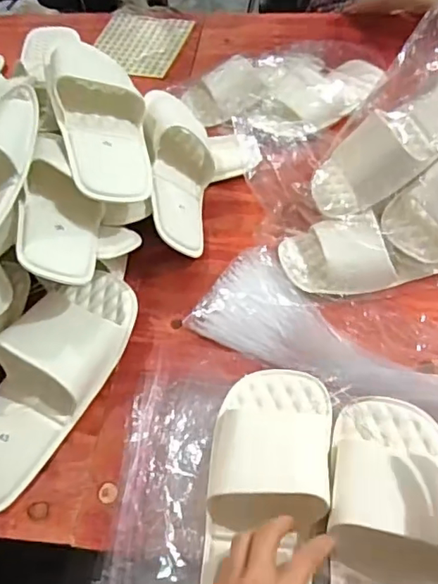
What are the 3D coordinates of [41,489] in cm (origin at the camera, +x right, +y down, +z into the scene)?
(-17.2, 19.2, 52.6)

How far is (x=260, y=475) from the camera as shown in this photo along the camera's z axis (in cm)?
47.2

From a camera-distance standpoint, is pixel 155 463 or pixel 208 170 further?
pixel 208 170

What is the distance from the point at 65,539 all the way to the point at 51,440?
0.099m

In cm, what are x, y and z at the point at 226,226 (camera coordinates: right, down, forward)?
(1.0, -8.4, 70.4)

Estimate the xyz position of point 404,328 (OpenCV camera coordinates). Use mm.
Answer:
(203, 40, 585)

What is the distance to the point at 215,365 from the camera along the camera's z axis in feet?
1.864

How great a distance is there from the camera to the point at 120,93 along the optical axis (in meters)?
0.684

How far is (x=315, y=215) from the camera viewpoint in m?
0.651

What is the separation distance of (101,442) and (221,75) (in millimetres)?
554

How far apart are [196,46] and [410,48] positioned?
40.5cm

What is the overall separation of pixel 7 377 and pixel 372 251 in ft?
1.386

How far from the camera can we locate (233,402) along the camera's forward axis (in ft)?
1.768

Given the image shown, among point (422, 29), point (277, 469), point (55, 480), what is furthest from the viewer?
point (422, 29)

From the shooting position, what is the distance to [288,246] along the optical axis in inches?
25.43

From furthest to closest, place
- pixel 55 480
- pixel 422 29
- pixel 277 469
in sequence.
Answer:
pixel 422 29
pixel 55 480
pixel 277 469

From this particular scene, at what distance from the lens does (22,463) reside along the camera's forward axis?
534mm

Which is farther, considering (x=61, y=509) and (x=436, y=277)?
(x=436, y=277)

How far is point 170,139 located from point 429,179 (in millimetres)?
328

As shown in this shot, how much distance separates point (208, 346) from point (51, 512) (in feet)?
0.740

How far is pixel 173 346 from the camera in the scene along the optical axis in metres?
0.589

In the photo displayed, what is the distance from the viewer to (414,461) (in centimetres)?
46.6

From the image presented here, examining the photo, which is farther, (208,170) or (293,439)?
(208,170)
